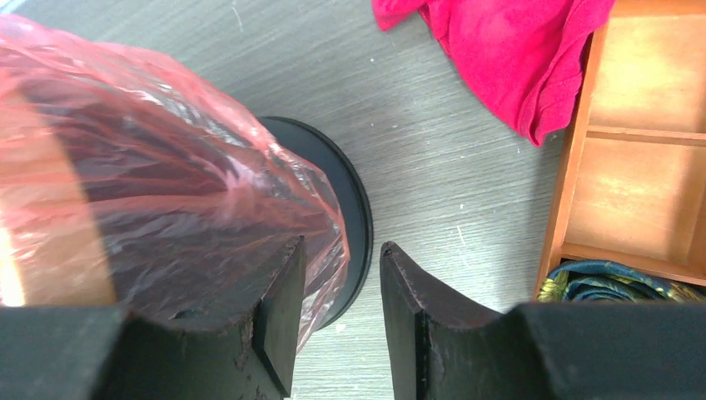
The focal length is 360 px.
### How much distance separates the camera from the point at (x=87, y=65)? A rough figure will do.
The depth is 0.13 m.

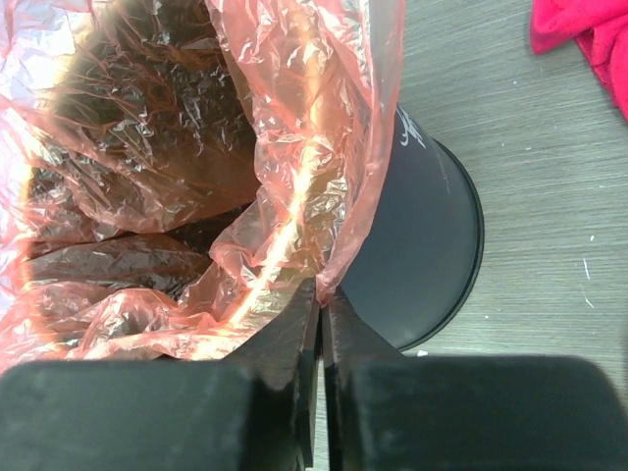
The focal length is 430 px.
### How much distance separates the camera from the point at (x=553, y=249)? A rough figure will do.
The depth is 0.34 m.

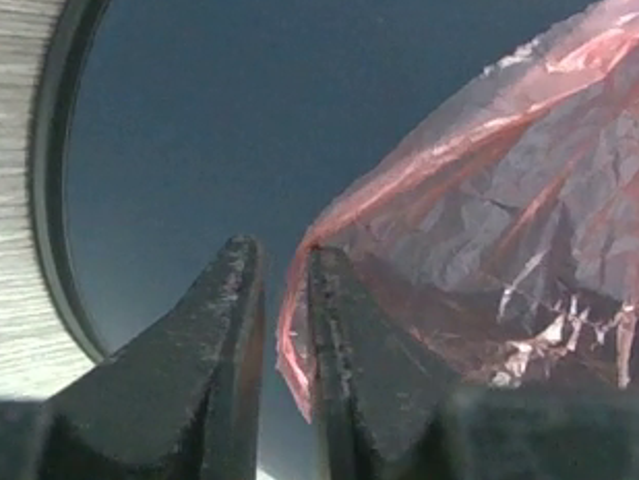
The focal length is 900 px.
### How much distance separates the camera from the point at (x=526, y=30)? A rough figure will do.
The depth is 0.18 m.

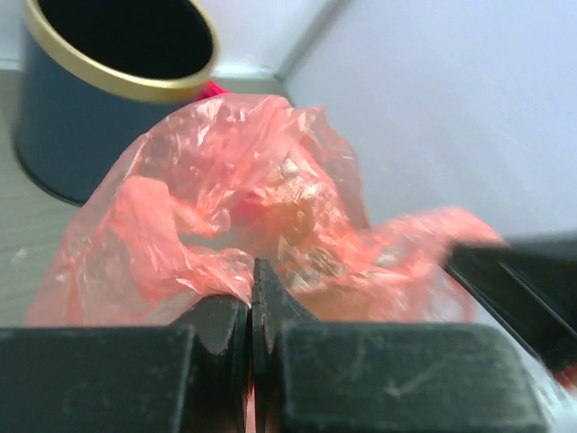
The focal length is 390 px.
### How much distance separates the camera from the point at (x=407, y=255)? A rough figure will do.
The depth is 0.23 m.

